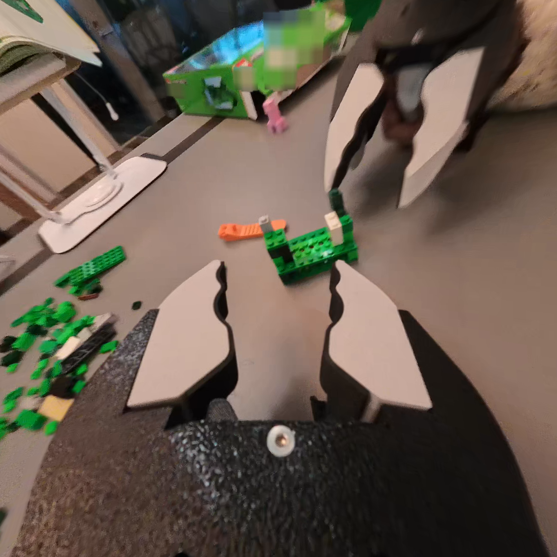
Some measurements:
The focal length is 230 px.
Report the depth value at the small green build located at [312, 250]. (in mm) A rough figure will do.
188 mm.
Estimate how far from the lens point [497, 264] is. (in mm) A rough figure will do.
154 mm.
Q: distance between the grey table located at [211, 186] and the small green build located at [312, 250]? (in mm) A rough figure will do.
215 mm.
